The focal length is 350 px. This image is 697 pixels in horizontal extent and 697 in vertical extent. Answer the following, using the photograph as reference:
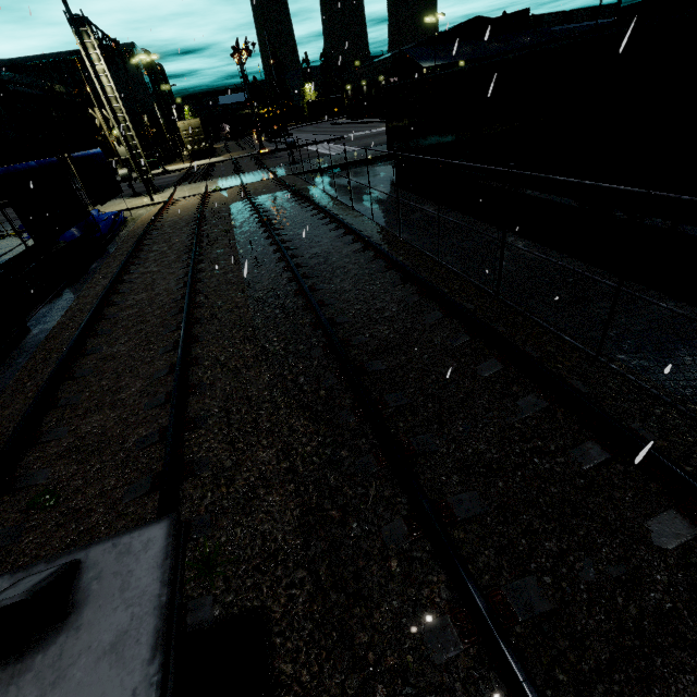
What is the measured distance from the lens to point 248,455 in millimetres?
4098

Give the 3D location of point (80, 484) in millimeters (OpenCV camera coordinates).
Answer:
(-3120, 1576, 4051)

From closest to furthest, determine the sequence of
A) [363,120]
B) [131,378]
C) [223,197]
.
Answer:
1. [131,378]
2. [223,197]
3. [363,120]

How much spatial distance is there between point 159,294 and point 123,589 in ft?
26.7

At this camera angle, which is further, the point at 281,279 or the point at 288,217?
the point at 288,217

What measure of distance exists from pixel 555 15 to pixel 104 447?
91.2m

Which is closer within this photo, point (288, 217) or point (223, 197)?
point (288, 217)

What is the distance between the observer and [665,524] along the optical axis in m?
2.81

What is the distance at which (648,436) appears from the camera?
136 inches

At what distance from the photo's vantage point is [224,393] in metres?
5.05

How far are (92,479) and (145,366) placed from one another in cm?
226

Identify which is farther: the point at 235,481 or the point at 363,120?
the point at 363,120

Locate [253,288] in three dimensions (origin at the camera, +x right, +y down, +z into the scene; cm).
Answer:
(-226, -143, 826)

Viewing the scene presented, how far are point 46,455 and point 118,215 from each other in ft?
58.3

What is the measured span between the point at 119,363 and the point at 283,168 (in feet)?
74.6

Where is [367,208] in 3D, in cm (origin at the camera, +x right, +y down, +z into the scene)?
(70, -517, 1288)

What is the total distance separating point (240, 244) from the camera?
1130cm

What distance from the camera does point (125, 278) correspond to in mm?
9836

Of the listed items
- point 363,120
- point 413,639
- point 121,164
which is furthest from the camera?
point 363,120

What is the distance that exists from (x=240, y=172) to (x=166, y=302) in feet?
75.3

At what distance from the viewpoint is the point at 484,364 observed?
4703 millimetres

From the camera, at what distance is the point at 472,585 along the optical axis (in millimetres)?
2490

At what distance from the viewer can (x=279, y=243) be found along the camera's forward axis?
970 centimetres
